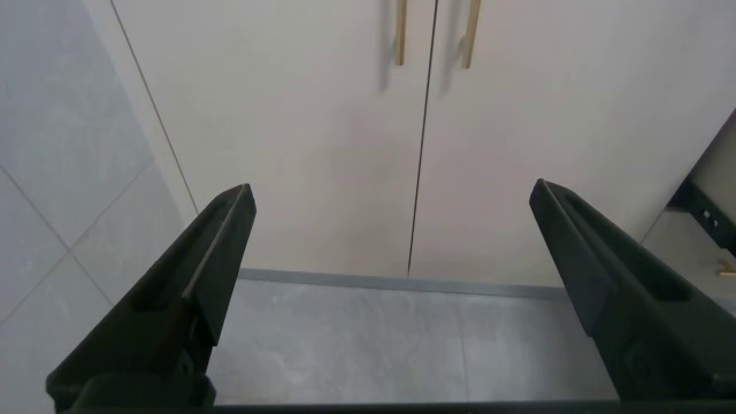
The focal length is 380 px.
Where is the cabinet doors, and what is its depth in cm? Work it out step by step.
Location: (431, 137)
Endpoints: (423, 143), (708, 143)
Span in the image = 708 − 423 = 285 px
Real span ≈ 40.2 cm
Depth = focal length × real span ÷ span in the image = 380 × 40.2 ÷ 285 = 53.6 cm
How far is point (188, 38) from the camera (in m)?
0.47
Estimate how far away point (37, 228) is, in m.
0.40
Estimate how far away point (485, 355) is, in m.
0.78
